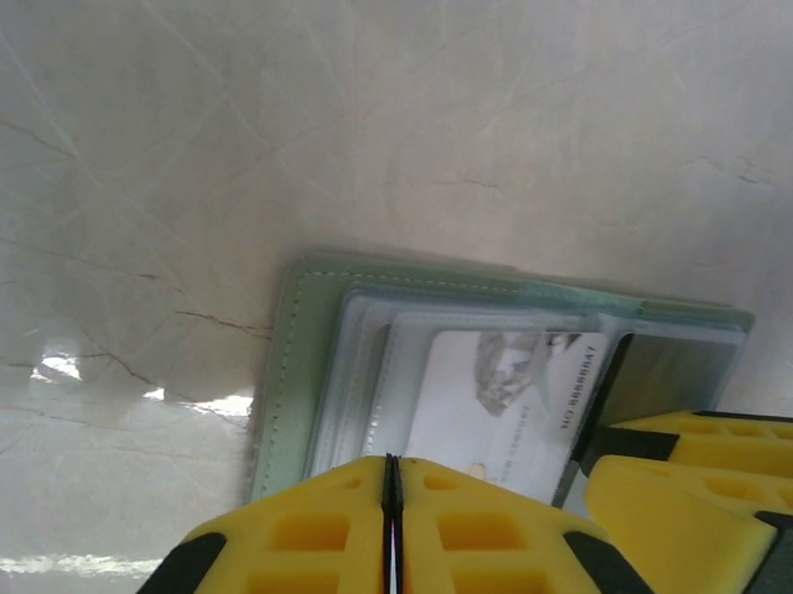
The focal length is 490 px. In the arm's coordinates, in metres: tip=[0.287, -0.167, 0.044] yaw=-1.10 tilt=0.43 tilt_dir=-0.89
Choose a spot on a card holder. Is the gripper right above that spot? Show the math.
Card holder: pixel (288, 371)
Going straight down, the gripper lands at: (358, 428)
Gap right in the image ≈ -0.013 m
Gap up in the image ≈ 0.014 m
Image right, in the arm's axes = (cos(yaw), sin(yaw)) = (cos(-1.10), sin(-1.10)) = (0.454, -0.891)
Image up, in the arm's axes = (-sin(yaw), cos(yaw)) = (0.891, 0.454)
Move = gap right × image right + gap up × image up = -0.013 × (0.454, -0.891) + 0.014 × (0.891, 0.454) = (0.007, 0.018) m
New position = tip + move = (0.287, -0.167) + (0.007, 0.018) = (0.294, -0.149) m
Distance to move = √(0.007² + 0.018²) = 0.019 m
Lined up (within 0.02 m)? 0.019 < 0.02, so yes
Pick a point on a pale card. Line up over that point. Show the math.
Pale card: pixel (497, 397)
Going straight down, the gripper lands at: (358, 428)
Gap right in the image ≈ 0.036 m
Gap up in the image ≈ 0.000 m
Image right, in the arm's axes = (cos(yaw), sin(yaw)) = (cos(-1.10), sin(-1.10)) = (0.454, -0.891)
Image up, in the arm's axes = (-sin(yaw), cos(yaw)) = (0.891, 0.454)
Move = gap right × image right + gap up × image up = 0.036 × (0.454, -0.891) + 0.000 × (0.891, 0.454) = (0.016, -0.032) m
New position = tip + move = (0.287, -0.167) + (0.016, -0.032) = (0.303, -0.199) m
Distance to move = √(0.016² + (-0.032)²) = 0.036 m
Lined up already (within 0.02 m)? 0.036 ≥ 0.02, so no
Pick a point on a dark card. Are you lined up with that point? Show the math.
Dark card: pixel (663, 371)
Going straight down, the gripper lands at: (358, 428)
Gap right in the image ≈ 0.095 m
Gap up in the image ≈ -0.007 m (measured parallel to the ground, though from here the point appears above the landing spot)
Image right, in the arm's axes = (cos(yaw), sin(yaw)) = (cos(-1.10), sin(-1.10)) = (0.454, -0.891)
Image up, in the arm's axes = (-sin(yaw), cos(yaw)) = (0.891, 0.454)
Move = gap right × image right + gap up × image up = 0.095 × (0.454, -0.891) + (-0.007) × (0.891, 0.454) = (0.037, -0.088) m
New position = tip + move = (0.287, -0.167) + (0.037, -0.088) = (0.324, -0.255) m
Distance to move = √(0.037² + (-0.088)²) = 0.095 m
Lined up (within 0.02 m)? 0.095 ≥ 0.02, so no
